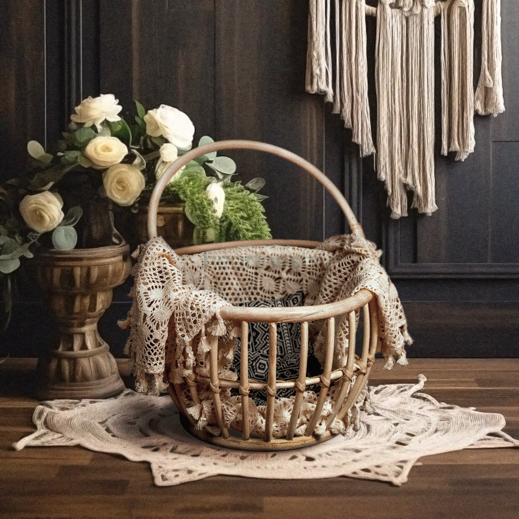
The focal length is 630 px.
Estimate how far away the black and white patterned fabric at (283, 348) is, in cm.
178.0
